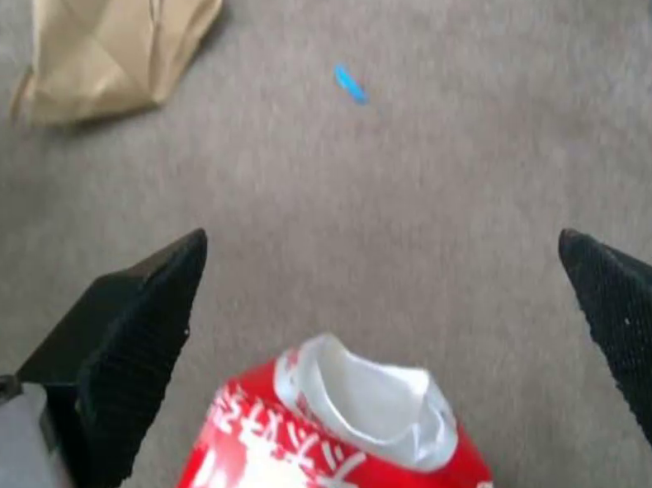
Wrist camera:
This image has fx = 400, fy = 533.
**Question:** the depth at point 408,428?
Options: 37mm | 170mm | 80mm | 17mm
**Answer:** 170mm

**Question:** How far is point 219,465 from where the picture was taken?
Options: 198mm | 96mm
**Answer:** 198mm

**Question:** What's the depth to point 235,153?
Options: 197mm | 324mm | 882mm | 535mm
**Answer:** 324mm

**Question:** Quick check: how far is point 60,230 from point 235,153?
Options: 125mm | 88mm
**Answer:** 125mm

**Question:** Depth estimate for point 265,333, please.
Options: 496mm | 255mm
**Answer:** 255mm

